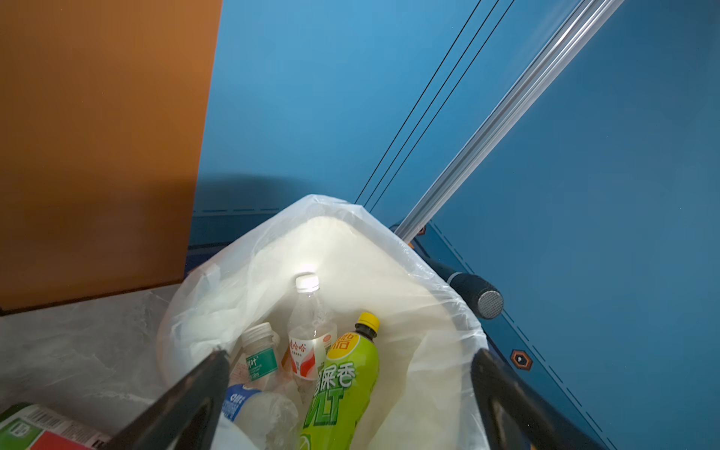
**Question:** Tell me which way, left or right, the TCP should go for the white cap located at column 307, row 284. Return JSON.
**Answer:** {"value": "left"}

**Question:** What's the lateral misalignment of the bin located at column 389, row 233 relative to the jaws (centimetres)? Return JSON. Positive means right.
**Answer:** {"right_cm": 5.0}

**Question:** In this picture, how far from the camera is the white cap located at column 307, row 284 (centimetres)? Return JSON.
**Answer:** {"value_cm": 34.5}

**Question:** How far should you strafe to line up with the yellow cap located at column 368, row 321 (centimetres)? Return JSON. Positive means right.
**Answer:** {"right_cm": 2.7}

